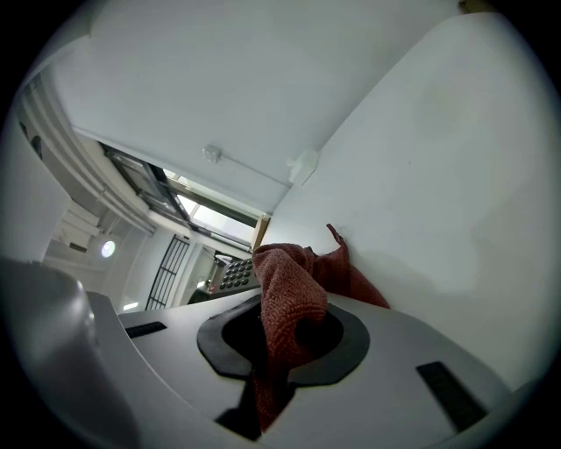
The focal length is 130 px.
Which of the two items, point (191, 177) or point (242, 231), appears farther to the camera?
point (242, 231)

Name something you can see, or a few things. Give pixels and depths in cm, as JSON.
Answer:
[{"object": "red cloth", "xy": [289, 290], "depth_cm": 7.1}]

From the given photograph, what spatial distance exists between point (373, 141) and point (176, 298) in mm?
5446

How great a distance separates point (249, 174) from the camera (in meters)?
0.730

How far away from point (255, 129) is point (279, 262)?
0.574 metres

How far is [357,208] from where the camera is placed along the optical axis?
155mm

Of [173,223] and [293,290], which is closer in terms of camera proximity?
[293,290]

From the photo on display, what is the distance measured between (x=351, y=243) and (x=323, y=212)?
10.4cm

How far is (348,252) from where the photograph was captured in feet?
0.455

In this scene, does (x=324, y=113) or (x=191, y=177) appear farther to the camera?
(x=191, y=177)

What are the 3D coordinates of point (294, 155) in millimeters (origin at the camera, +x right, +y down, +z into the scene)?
(45, -291, 534)

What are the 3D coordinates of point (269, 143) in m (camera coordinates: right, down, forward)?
(-0.060, -0.342, 0.516)

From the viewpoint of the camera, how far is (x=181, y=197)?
2253 mm

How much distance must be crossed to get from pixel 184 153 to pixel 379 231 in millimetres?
1029

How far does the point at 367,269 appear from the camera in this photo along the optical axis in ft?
0.354

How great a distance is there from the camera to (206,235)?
136.85 inches

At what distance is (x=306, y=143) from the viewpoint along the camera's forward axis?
45.9 centimetres

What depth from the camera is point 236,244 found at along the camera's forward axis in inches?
138.68
